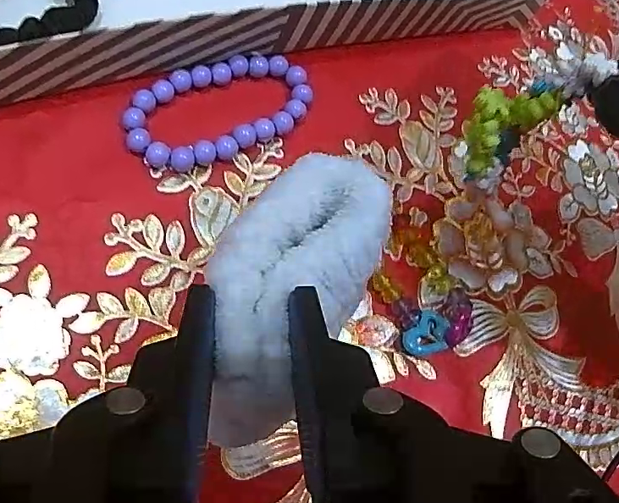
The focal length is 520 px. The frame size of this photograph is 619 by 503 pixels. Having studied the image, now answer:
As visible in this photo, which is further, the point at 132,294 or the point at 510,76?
the point at 510,76

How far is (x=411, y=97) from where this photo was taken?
0.248m

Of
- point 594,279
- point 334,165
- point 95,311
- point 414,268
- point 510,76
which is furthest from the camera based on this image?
point 510,76

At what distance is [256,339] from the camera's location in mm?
126

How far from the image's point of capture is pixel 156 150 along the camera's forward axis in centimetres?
18.9

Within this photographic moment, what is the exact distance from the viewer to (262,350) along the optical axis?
127mm

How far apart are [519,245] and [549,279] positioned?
0.97 inches

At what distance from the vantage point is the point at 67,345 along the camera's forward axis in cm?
16.7

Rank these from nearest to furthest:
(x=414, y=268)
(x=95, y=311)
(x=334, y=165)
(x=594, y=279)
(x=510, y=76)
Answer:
1. (x=334, y=165)
2. (x=95, y=311)
3. (x=414, y=268)
4. (x=594, y=279)
5. (x=510, y=76)

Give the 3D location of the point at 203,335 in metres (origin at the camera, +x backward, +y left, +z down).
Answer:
(-0.107, 0.022, 0.018)

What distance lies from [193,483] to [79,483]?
1.8cm

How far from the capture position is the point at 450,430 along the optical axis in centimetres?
8.0

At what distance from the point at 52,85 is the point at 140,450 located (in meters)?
0.160

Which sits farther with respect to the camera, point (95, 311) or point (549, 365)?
point (549, 365)

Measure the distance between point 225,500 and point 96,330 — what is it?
0.076m

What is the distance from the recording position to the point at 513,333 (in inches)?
8.92

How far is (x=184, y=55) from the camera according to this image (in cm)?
19.7

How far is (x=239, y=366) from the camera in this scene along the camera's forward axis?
0.127 m

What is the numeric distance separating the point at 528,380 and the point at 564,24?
0.253 meters

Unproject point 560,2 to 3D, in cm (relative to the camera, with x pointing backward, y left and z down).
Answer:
(-32.7, -19.5, -17.8)

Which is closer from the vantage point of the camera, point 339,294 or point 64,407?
point 339,294

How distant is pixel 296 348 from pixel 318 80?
0.527 feet

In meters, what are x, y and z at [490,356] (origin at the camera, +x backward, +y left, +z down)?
(-0.219, -0.081, 0.048)
